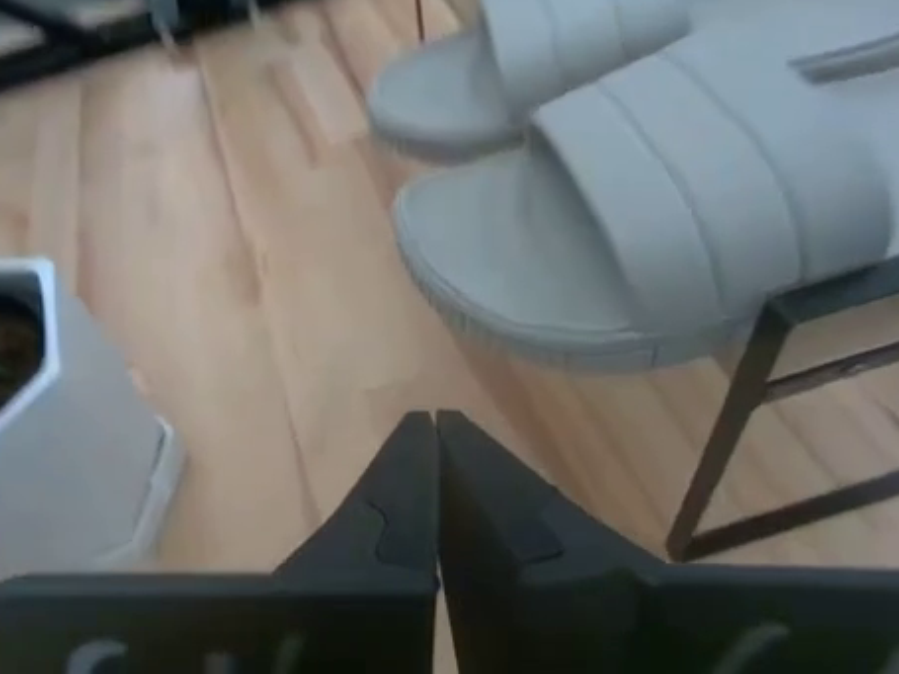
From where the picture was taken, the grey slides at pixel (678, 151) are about 18.3 cm away.
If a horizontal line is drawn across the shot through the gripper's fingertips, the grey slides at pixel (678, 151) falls above it.
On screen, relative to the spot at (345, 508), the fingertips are higher.
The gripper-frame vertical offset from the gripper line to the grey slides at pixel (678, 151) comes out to 3.8 cm up.
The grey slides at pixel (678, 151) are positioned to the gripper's right.
